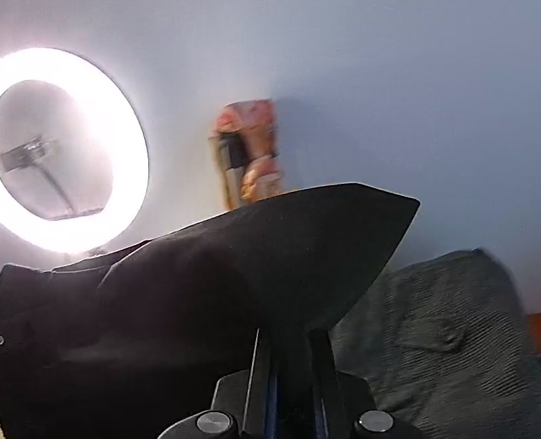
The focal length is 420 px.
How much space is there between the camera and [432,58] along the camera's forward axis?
1.173 feet

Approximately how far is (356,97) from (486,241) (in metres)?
0.22

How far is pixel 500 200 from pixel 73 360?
0.43 m

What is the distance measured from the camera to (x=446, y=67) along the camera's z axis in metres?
0.36

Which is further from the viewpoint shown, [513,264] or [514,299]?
[513,264]

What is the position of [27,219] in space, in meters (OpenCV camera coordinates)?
(-0.294, -0.004, 0.444)

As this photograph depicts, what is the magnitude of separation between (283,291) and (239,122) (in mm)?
314

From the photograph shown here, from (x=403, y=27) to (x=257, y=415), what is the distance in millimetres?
371

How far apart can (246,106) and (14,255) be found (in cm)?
48.7

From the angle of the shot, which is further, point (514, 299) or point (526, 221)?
point (526, 221)

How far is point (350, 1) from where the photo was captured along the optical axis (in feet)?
1.14

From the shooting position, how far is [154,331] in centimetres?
15.2

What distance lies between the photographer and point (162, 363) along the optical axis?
0.15 m

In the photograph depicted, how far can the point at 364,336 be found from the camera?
0.38 metres

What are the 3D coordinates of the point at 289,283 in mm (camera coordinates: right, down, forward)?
(5, 19, 120)

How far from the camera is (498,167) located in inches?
15.44

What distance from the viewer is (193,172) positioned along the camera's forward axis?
471 mm

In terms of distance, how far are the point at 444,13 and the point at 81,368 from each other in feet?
1.29

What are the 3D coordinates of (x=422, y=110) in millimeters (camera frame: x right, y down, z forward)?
(149, -110, 385)

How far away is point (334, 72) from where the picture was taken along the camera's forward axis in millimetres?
386
